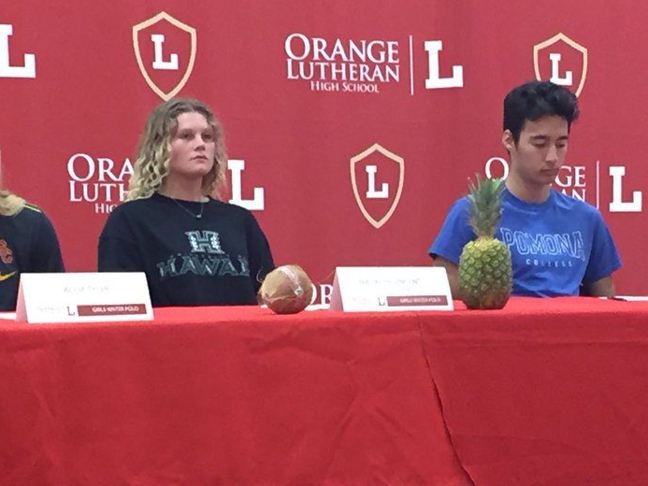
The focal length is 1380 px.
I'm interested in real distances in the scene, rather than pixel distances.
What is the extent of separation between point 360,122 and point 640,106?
1.05 meters

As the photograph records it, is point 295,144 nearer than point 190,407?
No

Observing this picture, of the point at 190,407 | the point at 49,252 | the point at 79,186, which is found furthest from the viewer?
the point at 79,186

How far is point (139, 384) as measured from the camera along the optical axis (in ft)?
7.25

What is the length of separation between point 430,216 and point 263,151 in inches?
23.6

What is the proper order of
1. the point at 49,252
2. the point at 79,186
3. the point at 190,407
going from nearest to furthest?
the point at 190,407
the point at 49,252
the point at 79,186

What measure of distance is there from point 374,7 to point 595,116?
0.88 m

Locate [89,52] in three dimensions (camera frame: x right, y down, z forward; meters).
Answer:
(-0.71, -0.57, 4.21)

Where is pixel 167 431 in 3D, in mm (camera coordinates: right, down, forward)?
(-250, 302, 2227)

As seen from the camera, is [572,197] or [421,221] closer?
[572,197]

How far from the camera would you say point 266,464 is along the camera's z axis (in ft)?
7.50

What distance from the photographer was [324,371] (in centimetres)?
233

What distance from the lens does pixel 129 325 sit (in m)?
2.21

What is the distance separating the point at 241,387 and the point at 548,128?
1.24 metres

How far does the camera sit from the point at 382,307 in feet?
8.08

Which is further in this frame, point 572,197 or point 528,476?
point 572,197

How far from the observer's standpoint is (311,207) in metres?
4.45

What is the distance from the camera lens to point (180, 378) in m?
2.24

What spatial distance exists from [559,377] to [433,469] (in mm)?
295

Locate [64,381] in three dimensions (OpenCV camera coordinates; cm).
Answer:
(-40, 21, 215)

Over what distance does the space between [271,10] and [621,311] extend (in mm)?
2184

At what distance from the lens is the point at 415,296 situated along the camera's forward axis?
8.19 feet

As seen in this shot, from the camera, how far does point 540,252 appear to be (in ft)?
10.7
